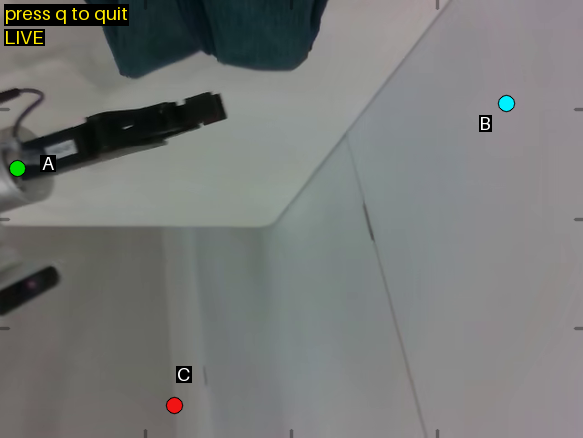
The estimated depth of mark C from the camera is 1315 millimeters.
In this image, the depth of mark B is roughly 430 millimeters.
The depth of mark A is 377 millimeters.
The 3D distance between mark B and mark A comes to 357 millimeters.
